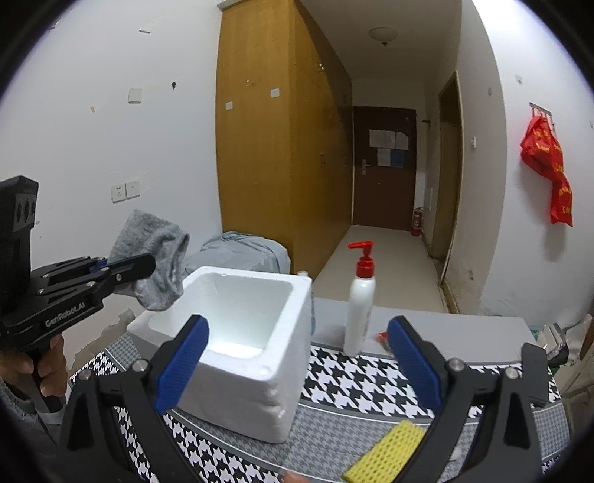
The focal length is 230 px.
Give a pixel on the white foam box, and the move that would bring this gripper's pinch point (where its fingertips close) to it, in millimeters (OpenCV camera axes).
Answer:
(237, 334), offset (-100, 97, 220)

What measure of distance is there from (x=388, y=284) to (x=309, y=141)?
1417mm

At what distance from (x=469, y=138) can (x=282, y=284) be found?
184.2 cm

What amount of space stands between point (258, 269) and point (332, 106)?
1.859 m

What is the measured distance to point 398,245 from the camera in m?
2.898

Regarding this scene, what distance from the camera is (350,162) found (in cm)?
317.8

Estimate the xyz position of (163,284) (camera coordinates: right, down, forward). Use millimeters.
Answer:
(-109, 26, 160)

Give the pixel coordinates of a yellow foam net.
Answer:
(386,453)

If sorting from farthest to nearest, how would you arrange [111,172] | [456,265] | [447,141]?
[447,141] > [456,265] > [111,172]

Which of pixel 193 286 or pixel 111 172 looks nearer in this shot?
pixel 193 286

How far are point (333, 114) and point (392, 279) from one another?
1803 mm

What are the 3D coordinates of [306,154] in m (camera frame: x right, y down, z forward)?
(0.068, -0.704, 1.532)

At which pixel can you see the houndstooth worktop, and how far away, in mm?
(356, 375), 318 mm

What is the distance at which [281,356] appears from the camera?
17.3 cm

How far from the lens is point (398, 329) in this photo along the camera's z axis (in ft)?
0.312

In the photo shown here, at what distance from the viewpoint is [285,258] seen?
1.467 meters

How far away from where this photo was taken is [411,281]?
2004 millimetres

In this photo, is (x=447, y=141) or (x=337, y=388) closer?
(x=337, y=388)

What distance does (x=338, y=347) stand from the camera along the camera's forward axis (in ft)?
1.246

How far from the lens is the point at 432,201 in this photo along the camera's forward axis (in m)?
2.563
